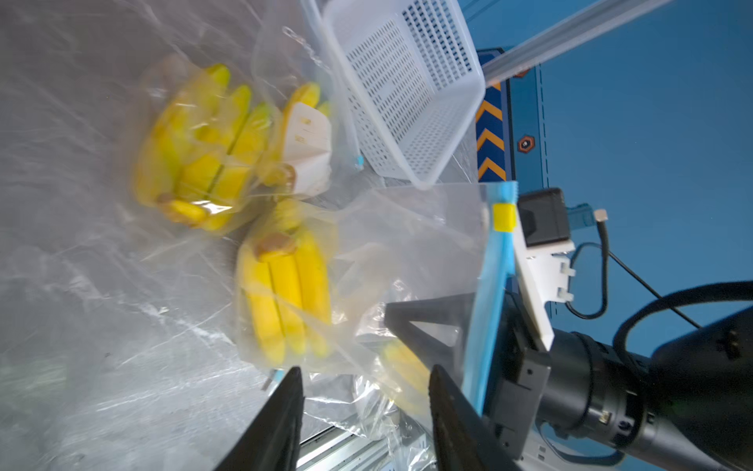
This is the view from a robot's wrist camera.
From the camera's view, which of the two is not the rightmost: the white card located at column 307, row 142 or the yellow slider located at column 503, row 216?
a. the yellow slider
b. the white card

b. the white card

Trimming the picture from its left side, which would disappear sooner: the white card located at column 307, row 142 or the yellow slider located at column 503, row 216?
a. the white card
b. the yellow slider

a. the white card

Sorting objects by depth in ascending order, with depth measured from the camera, which comes last, the yellow slider located at column 503, row 216 or the white card located at column 307, row 142?
a. the white card
b. the yellow slider

a. the white card

Scanning the photo bottom row first and moving up, which gets encountered earlier, the white card located at column 307, row 142 or the yellow slider located at column 503, row 216?
a. the yellow slider
b. the white card

a. the yellow slider

